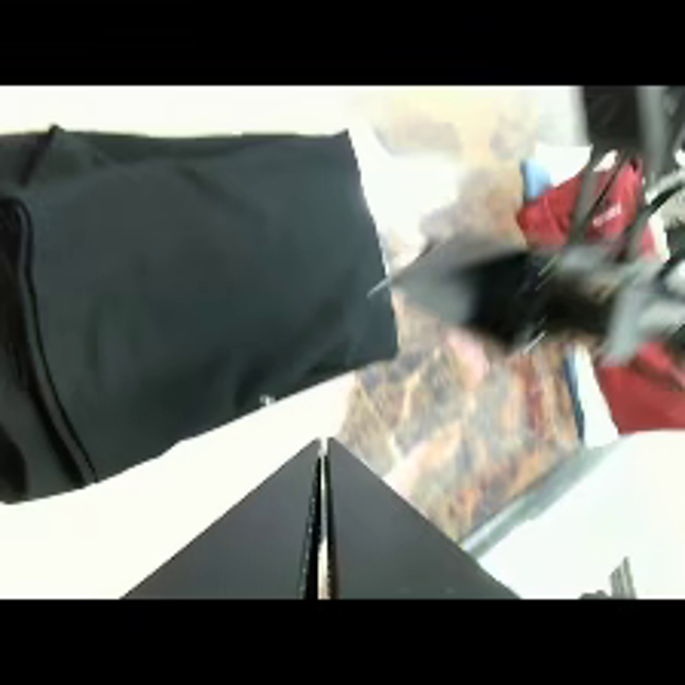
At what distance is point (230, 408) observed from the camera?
1.735 ft

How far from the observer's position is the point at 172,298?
0.502 m

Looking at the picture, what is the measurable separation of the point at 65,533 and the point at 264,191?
28.6cm

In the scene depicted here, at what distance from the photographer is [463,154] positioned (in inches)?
31.63

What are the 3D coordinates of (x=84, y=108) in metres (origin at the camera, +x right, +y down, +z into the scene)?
(-0.157, -0.164, 0.491)

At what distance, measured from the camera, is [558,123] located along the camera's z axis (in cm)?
96.4

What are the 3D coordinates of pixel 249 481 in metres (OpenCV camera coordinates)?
(-0.054, 0.098, 0.563)

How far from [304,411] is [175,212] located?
19.7 centimetres

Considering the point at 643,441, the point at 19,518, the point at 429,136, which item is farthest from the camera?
the point at 643,441

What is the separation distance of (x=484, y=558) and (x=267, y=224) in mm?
421

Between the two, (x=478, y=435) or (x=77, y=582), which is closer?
(x=77, y=582)

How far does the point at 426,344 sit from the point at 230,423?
0.877 ft

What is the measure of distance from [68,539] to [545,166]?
69.2 centimetres

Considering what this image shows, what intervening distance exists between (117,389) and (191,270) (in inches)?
4.05

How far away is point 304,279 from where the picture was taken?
59.0 cm

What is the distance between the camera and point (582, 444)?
3.082 ft

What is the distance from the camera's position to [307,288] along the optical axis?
0.590 m

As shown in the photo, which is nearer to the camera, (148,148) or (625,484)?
(148,148)

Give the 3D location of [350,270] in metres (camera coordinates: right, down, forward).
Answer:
(0.026, -0.072, 0.632)

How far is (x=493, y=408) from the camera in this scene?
0.806 m

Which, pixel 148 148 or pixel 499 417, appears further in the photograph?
pixel 499 417

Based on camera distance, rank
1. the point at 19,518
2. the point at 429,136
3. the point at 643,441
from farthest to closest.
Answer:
1. the point at 643,441
2. the point at 429,136
3. the point at 19,518

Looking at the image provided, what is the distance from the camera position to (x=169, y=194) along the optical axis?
507 mm
